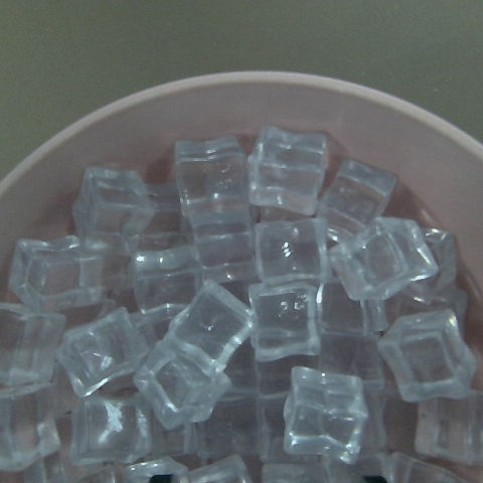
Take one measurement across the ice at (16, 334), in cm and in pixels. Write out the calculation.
True span ≈ 2.6 cm
Endpoints: (4, 383), (24, 306)
Span in pixels = √((24 - 4)² + (383 - 306)²) = 80 px
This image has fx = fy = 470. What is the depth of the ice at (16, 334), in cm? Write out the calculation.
Depth = focal length · true span / span in pixels = 470 · 2.6 / 80 = 15.3 cm
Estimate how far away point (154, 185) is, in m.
0.167
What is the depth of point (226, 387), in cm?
16.2
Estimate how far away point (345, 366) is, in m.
0.163
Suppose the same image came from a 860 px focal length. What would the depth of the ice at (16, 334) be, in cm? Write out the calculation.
Depth = focal length · true span / span in pixels = 860 · 2.6 / 80 = 27.9 cm
